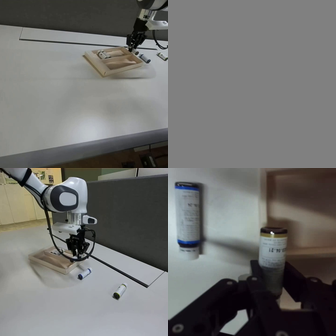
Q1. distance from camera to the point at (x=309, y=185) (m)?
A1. 0.191

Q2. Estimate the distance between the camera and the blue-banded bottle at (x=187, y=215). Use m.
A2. 0.174

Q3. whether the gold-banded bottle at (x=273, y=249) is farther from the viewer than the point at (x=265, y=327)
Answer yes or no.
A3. Yes.

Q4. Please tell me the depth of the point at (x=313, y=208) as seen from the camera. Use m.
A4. 0.197

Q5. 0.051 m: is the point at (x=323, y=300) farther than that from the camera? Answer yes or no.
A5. Yes.

